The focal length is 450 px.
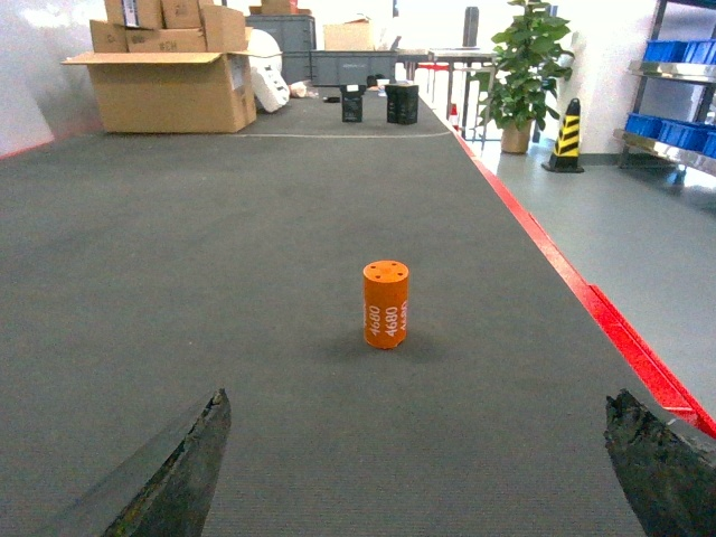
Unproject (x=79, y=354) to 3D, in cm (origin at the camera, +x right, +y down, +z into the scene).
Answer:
(-28.5, 7.7, 44.7)

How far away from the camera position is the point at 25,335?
0.479 meters

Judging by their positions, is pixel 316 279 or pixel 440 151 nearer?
pixel 316 279

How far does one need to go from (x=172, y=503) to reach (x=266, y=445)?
289 millimetres

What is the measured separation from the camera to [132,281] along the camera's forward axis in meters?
0.585

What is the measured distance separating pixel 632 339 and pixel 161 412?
0.463 meters

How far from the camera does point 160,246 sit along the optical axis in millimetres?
682

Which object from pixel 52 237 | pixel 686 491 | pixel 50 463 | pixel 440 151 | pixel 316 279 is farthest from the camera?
pixel 440 151

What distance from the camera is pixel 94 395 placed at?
15.52 inches

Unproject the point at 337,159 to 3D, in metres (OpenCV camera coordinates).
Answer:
(-0.069, -0.308, 1.161)

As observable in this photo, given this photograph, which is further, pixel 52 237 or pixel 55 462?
pixel 52 237

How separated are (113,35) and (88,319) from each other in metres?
1.309

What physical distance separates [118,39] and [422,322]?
149.1cm

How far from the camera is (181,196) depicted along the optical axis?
2.965 feet

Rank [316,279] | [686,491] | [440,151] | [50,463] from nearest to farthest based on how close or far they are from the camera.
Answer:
[686,491]
[50,463]
[316,279]
[440,151]

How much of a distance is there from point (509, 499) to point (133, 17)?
5.346 feet

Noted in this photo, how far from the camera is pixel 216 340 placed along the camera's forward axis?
0.465 metres

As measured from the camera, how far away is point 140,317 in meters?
0.506

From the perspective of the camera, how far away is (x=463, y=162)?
44.18 inches

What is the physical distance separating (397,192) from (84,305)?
0.591 metres

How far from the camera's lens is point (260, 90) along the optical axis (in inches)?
72.71

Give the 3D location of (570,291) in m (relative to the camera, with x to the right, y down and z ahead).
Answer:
(0.255, 0.017, 0.552)

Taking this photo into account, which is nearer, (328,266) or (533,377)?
(533,377)
